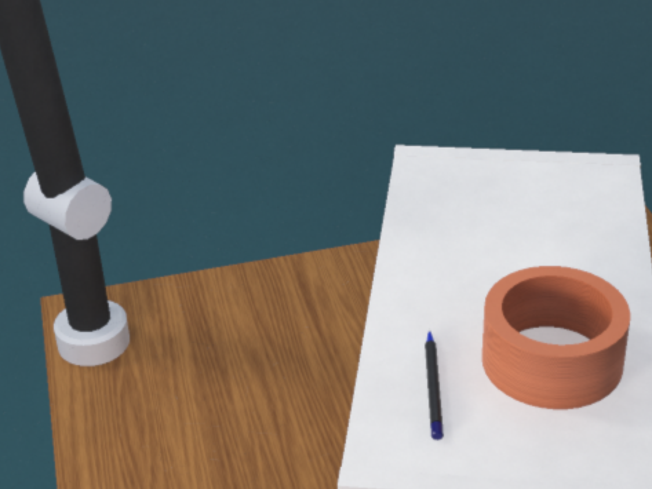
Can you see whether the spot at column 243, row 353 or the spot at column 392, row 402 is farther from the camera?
spot at column 243, row 353
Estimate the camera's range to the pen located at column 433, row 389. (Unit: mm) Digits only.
871
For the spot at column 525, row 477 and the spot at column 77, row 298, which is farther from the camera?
spot at column 77, row 298
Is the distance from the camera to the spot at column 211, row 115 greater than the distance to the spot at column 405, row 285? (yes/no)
Yes
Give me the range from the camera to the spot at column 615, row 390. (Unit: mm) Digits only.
876
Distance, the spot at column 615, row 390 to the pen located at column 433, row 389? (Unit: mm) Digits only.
127
